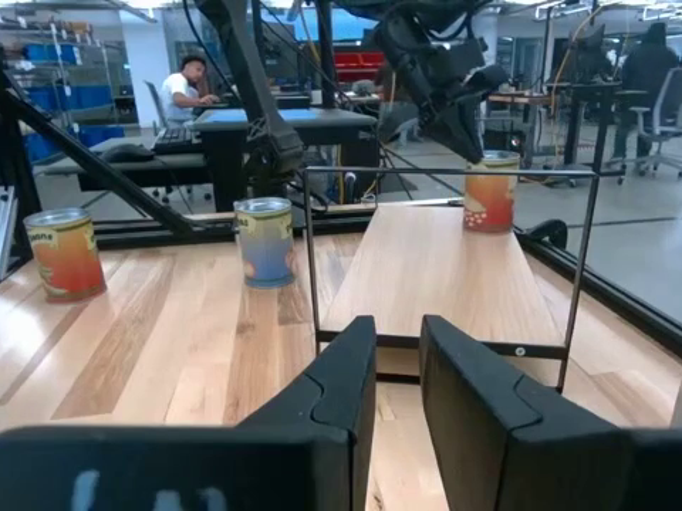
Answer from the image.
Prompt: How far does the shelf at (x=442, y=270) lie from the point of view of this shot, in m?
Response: About 0.506m.

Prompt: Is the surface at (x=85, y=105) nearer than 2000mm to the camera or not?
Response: nope

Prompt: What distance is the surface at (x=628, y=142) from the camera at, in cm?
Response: Somewhere near 451.3cm.

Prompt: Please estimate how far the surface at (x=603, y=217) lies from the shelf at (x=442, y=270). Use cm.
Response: Best guess: 345.7cm.

